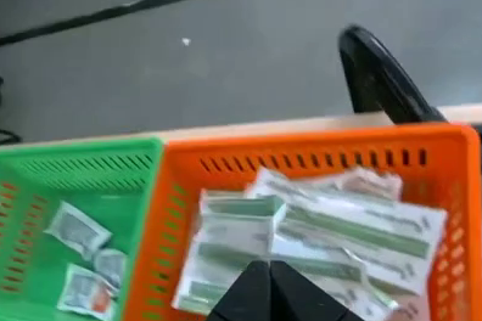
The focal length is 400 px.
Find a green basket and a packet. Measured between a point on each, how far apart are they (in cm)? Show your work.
Green basket: at (4, 275), depth ≈ 28.0 cm
Packet: at (74, 227), depth ≈ 28.8 cm
Offset in the image plane ≈ 5.8 cm
Depth offset = 28.8 − 28.0 = 0.8 cm
Total distance = √(offset in the image plane² + depth offset²) = √(5.8² + 0.8²) = 5.9 cm
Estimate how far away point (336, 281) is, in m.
0.164
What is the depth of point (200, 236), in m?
0.205
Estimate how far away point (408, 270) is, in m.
0.150
